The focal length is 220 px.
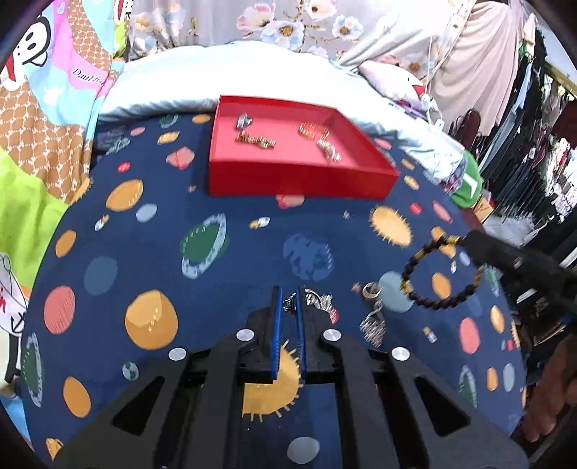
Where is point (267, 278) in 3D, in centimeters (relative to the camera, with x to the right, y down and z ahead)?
(-1.8, 3.8, 18.9)

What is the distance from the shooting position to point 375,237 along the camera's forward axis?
25.2cm

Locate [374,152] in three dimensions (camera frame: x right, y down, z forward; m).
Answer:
(0.134, -0.128, 0.313)

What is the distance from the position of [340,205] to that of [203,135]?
24.5 centimetres

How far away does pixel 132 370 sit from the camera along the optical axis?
11.0cm

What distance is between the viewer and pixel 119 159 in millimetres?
249

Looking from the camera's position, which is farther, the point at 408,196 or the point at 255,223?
the point at 408,196

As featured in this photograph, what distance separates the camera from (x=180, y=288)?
164 mm

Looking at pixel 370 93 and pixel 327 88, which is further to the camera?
pixel 370 93

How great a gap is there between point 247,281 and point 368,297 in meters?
0.11

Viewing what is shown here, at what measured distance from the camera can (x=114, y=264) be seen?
15.7 centimetres

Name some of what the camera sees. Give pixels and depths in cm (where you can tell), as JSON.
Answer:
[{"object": "gold chain", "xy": [257, 141]}, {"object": "red tray", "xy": [299, 177], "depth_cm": 24.0}, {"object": "ring", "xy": [370, 290]}]

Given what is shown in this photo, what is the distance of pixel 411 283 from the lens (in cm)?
22.0

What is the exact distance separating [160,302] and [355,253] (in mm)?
194

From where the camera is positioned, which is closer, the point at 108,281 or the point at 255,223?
the point at 108,281

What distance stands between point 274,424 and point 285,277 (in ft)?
0.41

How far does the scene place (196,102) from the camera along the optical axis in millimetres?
347

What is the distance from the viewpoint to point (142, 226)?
0.19 m
